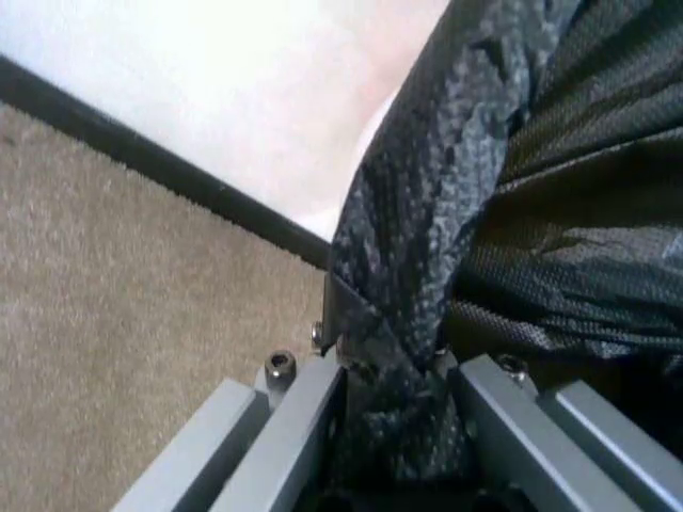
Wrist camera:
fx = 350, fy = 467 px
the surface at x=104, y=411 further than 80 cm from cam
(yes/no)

no

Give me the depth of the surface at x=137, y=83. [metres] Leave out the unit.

0.34

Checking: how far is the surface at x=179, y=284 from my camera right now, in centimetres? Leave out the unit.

44

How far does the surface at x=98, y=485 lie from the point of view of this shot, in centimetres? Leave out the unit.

34

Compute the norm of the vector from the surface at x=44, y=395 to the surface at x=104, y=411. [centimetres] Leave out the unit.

5

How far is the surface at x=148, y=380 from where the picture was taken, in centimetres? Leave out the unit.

39

